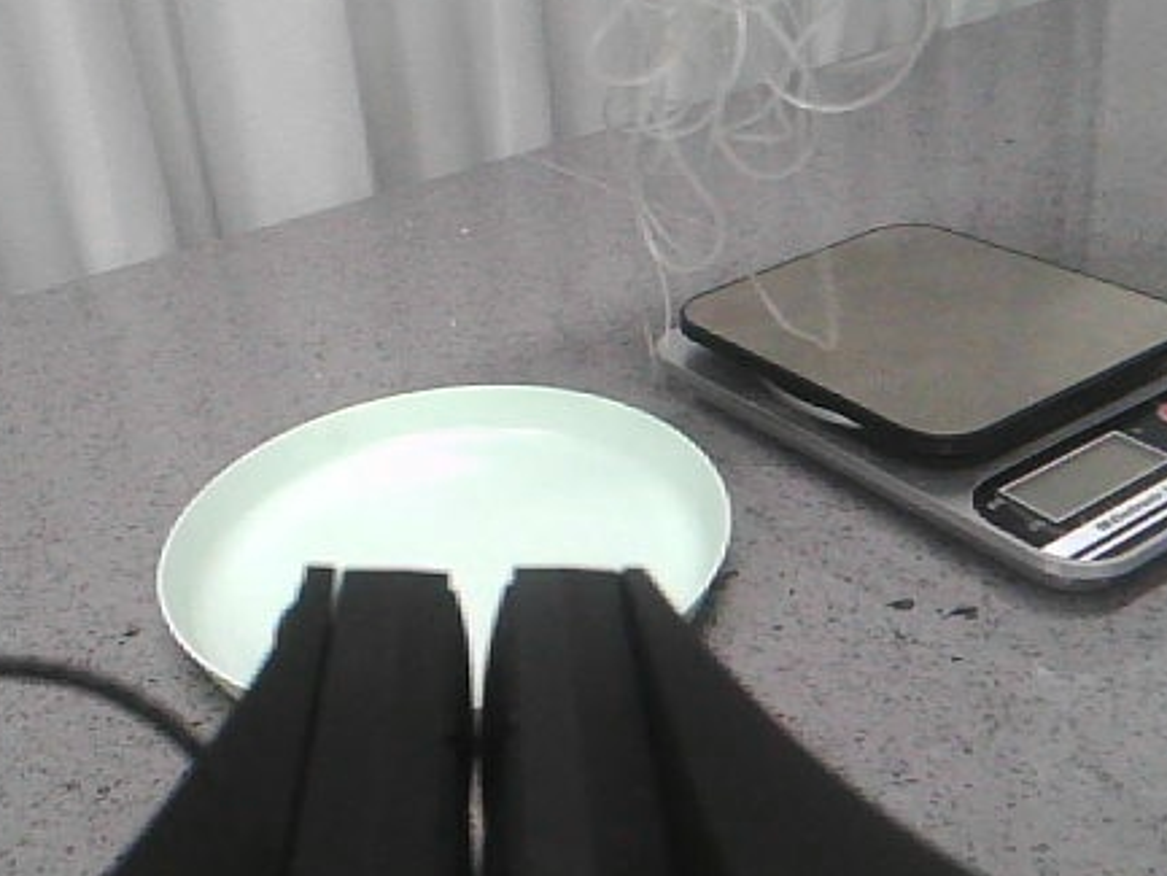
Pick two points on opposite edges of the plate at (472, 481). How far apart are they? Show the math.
Real span ≈ 18.5 cm
Opposite edges: (165, 541), (726, 541)
Span in the image = 726 − 165 = 561 px
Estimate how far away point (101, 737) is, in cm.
39.1
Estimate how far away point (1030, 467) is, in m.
0.41
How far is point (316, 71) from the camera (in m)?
0.78
